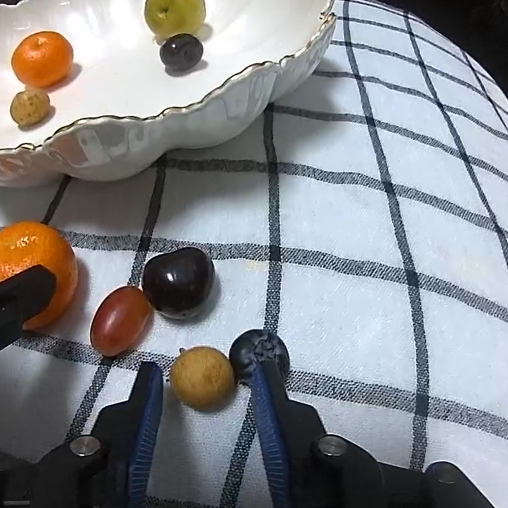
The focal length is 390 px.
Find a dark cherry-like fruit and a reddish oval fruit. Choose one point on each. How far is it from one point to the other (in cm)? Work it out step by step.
Dark cherry-like fruit: pixel (178, 281), depth ≈ 14.0 cm
Reddish oval fruit: pixel (122, 316), depth ≈ 14.1 cm
Gap across the image ≈ 2.5 cm
Depth gap = 14.1 - 14.0 = 0.1 cm
Distance = sqrt(gap across the image^2 + depth gap^2) = sqrt(2.5^2 + 0.1^2) = 2.5 cm
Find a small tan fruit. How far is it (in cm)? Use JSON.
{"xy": [202, 381], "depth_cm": 12.1}
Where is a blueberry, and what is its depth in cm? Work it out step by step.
Location: (255, 346)
Opposite edges: (230, 360), (287, 349)
Size in the image = sqrt((287 - 230)^2 + (360 - 349)^2) = 58 px
Actual size ≈ 2.0 cm
Distance = focal length * actual size / size in the image = 390 * 2.0 / 58 = 13.4 cm
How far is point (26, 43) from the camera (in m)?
0.223
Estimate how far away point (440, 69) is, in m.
0.230
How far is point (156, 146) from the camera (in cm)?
14.8
